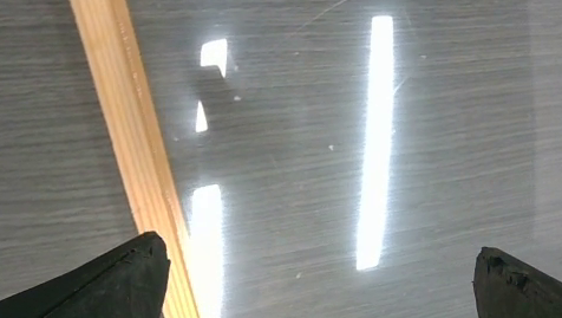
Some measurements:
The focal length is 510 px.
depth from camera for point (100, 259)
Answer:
0.126 m
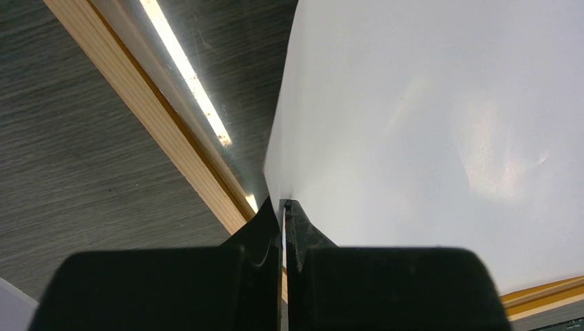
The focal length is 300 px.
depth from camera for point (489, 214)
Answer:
0.248 m
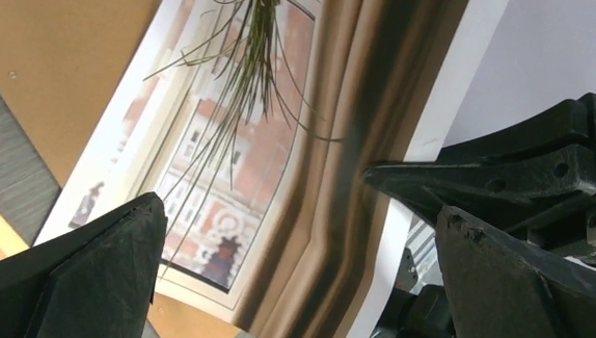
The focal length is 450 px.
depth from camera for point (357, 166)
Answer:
0.288 m
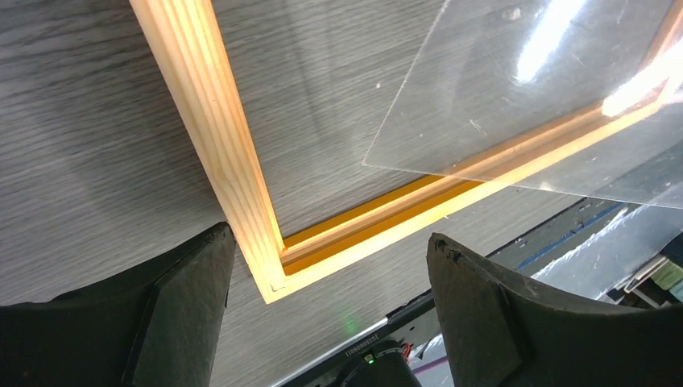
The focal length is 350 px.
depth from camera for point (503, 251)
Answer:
0.348 m
